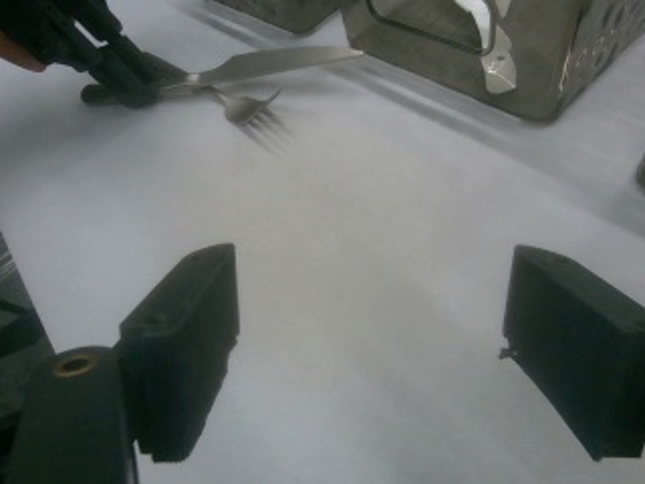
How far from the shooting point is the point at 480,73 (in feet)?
0.73

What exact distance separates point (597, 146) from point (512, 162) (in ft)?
0.13

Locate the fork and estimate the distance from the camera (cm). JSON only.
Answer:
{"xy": [252, 107], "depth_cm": 28.7}

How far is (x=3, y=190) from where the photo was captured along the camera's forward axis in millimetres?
307

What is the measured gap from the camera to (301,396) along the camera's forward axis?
175mm

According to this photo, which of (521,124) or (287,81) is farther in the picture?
(287,81)

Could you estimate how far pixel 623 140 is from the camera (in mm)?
204

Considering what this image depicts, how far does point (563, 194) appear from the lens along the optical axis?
0.20 meters

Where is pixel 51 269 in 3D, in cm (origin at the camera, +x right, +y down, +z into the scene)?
(-15.5, 1.6, 25.2)

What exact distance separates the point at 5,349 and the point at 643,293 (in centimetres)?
46.6

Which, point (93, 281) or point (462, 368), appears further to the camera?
point (93, 281)

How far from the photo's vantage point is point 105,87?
1.016 ft

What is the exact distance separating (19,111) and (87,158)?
0.379 feet

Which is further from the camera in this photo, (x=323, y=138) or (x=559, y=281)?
(x=323, y=138)

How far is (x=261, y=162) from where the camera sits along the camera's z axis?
0.26 m

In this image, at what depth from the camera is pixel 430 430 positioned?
156 millimetres

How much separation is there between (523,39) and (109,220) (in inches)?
9.43

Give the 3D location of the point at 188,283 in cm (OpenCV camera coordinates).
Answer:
(-2.5, 0.8, 8.1)
